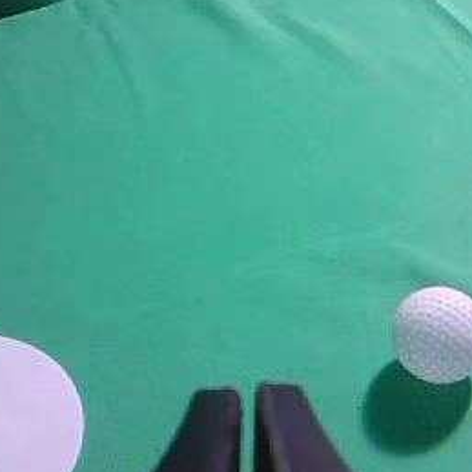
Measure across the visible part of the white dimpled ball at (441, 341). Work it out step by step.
Real span ~ 4.0 cm
Opposite edges: (441, 287), (441, 383)
Apparent span = 383 - 287 = 96 px
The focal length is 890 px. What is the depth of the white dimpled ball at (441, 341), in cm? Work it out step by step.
Depth = focal length * real span / apparent span = 890 * 4.0 / 96 = 37.1 cm
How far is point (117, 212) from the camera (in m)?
0.51
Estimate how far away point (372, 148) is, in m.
0.52
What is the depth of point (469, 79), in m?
0.57
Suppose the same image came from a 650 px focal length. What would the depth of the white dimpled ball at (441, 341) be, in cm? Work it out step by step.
Depth = focal length * real span / apparent span = 650 * 4.0 / 96 = 27.1 cm
